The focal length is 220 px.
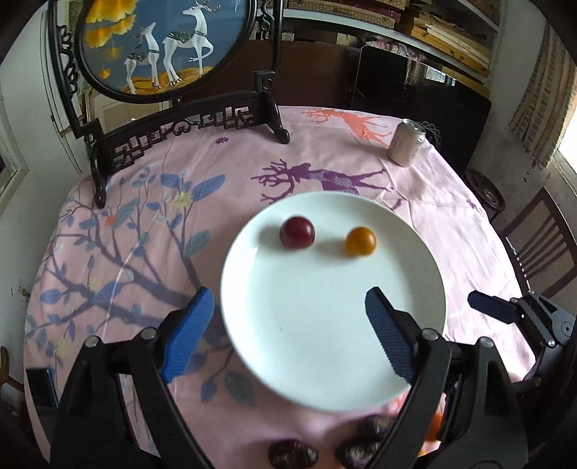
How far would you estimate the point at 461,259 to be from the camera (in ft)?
0.91

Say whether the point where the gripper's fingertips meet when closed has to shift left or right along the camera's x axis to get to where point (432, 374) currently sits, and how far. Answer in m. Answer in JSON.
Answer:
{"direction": "right", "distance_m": 0.047}

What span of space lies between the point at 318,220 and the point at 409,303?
0.16 meters

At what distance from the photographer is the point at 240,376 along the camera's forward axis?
17.7cm

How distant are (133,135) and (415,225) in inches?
19.86

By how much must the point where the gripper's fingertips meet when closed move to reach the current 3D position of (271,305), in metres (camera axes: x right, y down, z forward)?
(-0.018, 0.044, 0.089)

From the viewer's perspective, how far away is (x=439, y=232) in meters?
0.30

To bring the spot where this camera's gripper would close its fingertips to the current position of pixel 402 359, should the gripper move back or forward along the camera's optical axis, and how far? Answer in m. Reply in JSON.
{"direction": "back", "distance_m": 0.063}

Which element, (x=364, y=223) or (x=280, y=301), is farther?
(x=364, y=223)

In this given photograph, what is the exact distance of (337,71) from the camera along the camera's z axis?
844 millimetres

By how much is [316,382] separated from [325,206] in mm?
208

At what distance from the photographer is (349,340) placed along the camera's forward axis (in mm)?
203

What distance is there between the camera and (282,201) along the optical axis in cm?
26.8

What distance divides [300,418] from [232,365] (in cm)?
8.7

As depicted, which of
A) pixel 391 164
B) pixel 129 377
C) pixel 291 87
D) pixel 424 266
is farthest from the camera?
pixel 291 87

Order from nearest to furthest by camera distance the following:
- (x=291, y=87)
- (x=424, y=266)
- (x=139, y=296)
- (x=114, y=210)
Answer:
1. (x=139, y=296)
2. (x=424, y=266)
3. (x=114, y=210)
4. (x=291, y=87)

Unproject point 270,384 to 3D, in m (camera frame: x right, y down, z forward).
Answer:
(-0.015, 0.126, 0.147)

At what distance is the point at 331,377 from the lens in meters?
0.18

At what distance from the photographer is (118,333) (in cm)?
17.9

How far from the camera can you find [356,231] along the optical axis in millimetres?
250

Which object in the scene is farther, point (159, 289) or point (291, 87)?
point (291, 87)

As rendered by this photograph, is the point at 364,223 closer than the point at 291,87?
Yes

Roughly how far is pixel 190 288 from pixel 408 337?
223mm

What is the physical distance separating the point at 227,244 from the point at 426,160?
0.47 m

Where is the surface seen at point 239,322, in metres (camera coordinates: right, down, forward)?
(-0.045, 0.085, 0.187)

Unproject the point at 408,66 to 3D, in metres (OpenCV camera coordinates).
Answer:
(1.330, -1.796, 1.685)

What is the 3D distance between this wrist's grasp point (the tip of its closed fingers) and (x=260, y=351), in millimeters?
92
